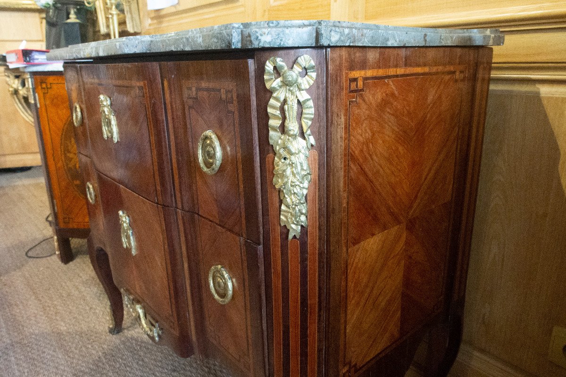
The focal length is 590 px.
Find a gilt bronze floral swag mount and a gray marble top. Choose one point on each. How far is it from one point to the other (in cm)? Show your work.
Gilt bronze floral swag mount: at (291, 136), depth: about 111.0 cm
Gray marble top: at (281, 37), depth: about 106.2 cm
Difference in the image plane: about 17.4 cm
Depth difference = 111.0 - 106.2 = 4.8 cm
Straight-line distance = sqrt(difference in the image plane^2 + depth difference^2) = sqrt(17.4^2 + 4.8^2) = 18.0 cm
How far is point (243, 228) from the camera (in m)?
1.23
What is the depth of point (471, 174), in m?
1.46
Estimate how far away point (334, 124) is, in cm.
113.2
